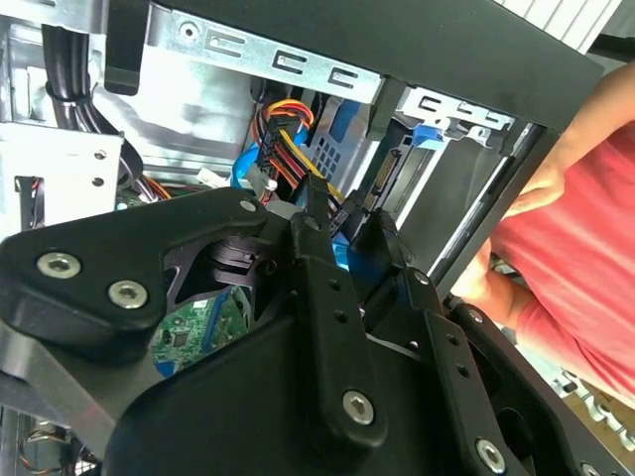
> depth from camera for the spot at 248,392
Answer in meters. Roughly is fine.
The spot at 248,392 sits about 0.07 meters away.
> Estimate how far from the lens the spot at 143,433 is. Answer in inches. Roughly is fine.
Approximately 2 inches.
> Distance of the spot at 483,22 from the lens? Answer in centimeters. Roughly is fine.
Around 15 centimeters.
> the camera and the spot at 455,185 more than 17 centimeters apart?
yes
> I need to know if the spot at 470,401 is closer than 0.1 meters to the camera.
yes
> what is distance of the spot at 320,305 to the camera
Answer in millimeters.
Approximately 82 millimeters.
